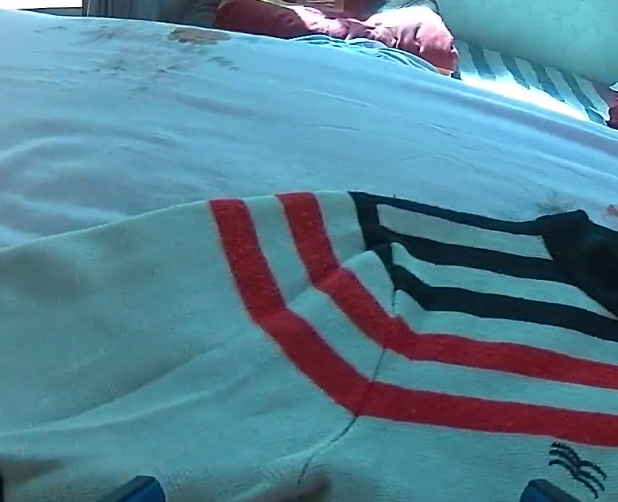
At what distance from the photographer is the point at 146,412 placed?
0.215 meters

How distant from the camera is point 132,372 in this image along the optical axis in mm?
234

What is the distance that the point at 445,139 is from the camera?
454 millimetres

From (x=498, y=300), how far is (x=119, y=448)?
20.7 cm

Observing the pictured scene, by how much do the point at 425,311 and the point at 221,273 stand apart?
0.101 meters

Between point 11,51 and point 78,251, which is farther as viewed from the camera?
point 11,51

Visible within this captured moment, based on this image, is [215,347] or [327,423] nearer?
[327,423]

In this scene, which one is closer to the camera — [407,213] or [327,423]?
[327,423]

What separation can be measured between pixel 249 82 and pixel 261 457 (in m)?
0.363

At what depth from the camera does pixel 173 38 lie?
55.0cm

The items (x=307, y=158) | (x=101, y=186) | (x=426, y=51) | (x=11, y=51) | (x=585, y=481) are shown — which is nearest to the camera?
(x=585, y=481)

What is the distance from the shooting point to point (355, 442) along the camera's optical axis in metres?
0.212

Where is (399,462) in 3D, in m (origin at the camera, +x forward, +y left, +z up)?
(0.209, -0.034, -0.078)

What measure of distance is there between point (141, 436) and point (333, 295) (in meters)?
0.115

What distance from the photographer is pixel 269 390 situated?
22.7cm

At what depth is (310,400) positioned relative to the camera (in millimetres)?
226

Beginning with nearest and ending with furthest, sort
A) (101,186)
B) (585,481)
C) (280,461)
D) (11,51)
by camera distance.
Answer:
1. (280,461)
2. (585,481)
3. (101,186)
4. (11,51)

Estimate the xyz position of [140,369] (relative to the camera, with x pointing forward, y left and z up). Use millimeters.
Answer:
(236, 71, -47)

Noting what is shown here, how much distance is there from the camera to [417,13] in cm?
151.0

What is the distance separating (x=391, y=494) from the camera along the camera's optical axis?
0.642ft

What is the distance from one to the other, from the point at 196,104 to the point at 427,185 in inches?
7.29

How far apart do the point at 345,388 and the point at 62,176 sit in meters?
0.222

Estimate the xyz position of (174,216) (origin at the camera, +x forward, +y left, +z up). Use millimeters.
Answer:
(297, 68, 18)
